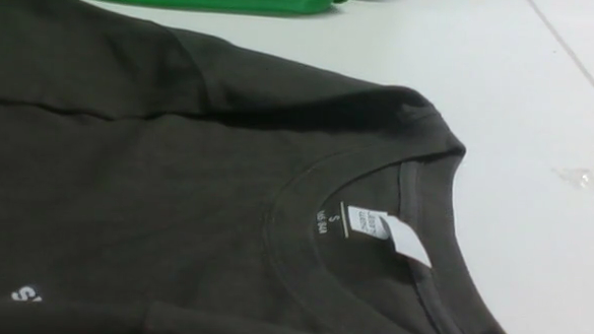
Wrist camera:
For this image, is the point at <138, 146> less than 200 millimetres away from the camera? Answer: no
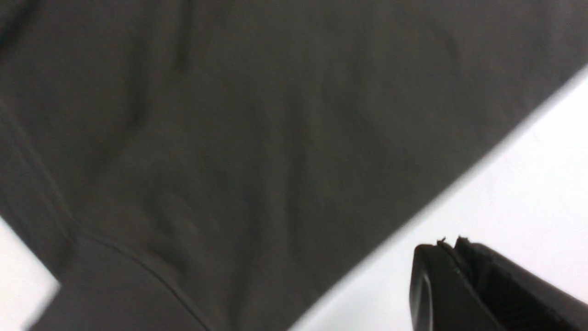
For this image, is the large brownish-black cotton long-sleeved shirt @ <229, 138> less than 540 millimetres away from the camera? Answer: yes
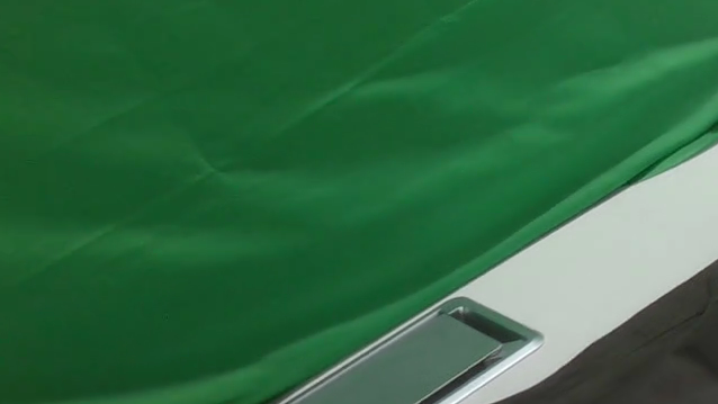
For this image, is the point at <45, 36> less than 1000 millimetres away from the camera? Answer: yes
